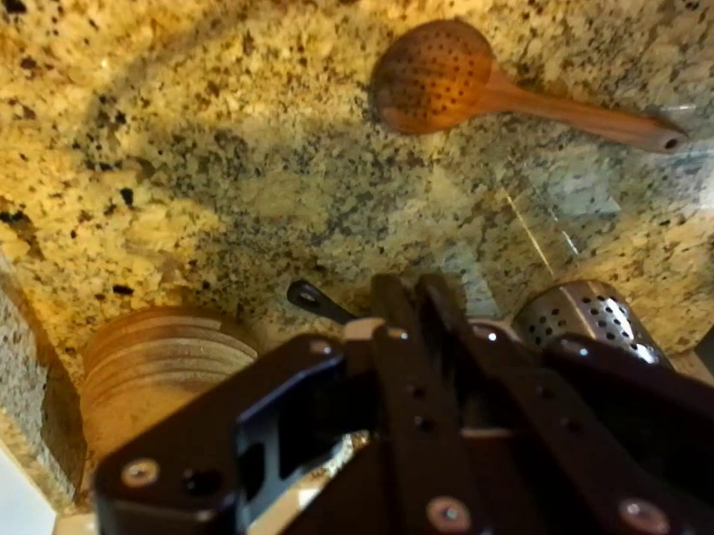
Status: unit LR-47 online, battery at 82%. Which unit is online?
LR-47

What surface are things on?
They are on a speckled, granite-like countertop.

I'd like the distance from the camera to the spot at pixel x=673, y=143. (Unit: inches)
18.6

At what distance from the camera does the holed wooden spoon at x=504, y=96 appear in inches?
15.8

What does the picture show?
A dark robot gripper is above a speckled countertop with a wooden utensil, a perforated metal container and a ribbed tan container.

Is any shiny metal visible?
Yes, there is.

